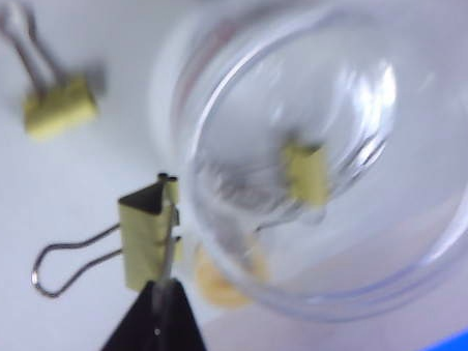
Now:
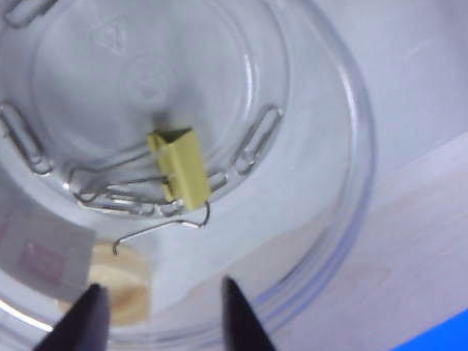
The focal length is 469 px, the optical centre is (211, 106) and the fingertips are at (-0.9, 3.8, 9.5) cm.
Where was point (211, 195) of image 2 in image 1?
[327, 197]
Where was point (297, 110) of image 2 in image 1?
[389, 143]
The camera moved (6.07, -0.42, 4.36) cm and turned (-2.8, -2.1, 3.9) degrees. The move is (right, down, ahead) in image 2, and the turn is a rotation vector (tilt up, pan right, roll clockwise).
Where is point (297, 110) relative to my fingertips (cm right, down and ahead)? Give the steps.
Same point in image 1: (389, 143)
Lens distortion: small
Without the rotation = (389, 143) rotated by (2.8, 2.1, -3.9) degrees = (410, 107)
Parallax in x = 410 − 297 = 113 px
Pixels from centre = 410 − 211 = 199 px
Depth = (focal length × move right − pixels from centre × move ahead) / parallax = (469 × 6.07 − 199 × 4.36) / 113 = (2846.83 − 867.64) / 113 = 1979.19 / 113 = 17.5 cm
Right of the camera = (x − centre x) × depth / focal length = (297 − 211) × 17.5 / 469 = 3.2 cm
Down from the camera = (y − centre y) × depth / focal length = (110 − 106) × 17.5 / 469 = 0.1 cm
From the fingertips = (right, down, depth) − fingertips = (3.2, 0.1, 17.5) − (-0.9, 3.8, 9.5) = (4.1, -3.7, 8.0) cm
If I closed now, would that point be between the fingertips? no
